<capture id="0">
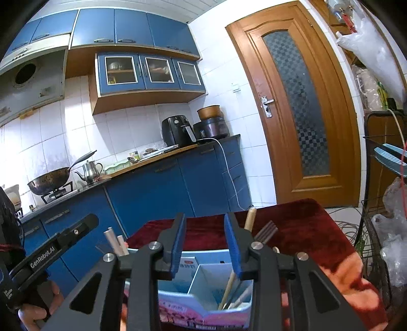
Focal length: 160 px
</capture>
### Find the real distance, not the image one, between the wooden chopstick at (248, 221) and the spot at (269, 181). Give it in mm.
1403 mm

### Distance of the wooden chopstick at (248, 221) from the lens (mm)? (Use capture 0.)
140 mm

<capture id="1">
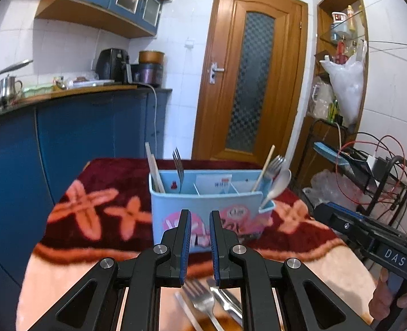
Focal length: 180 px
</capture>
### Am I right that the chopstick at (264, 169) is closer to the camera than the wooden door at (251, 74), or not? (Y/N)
Y

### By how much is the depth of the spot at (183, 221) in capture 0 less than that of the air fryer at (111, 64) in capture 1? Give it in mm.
783 mm

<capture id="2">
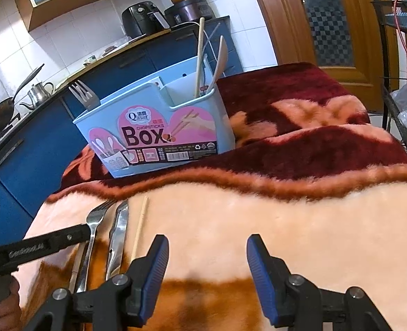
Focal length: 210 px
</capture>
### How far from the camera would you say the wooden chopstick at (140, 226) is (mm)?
190 mm

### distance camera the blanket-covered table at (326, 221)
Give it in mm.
125 mm

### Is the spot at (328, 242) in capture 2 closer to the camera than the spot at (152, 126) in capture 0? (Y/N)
Y

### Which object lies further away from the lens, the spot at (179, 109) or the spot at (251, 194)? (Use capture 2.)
the spot at (179, 109)

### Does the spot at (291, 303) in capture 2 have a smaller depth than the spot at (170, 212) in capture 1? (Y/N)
Y

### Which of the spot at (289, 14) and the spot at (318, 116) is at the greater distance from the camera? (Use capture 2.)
the spot at (289, 14)

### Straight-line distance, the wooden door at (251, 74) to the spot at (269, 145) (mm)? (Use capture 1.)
633 mm

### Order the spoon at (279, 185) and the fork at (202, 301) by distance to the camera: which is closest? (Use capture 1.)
the fork

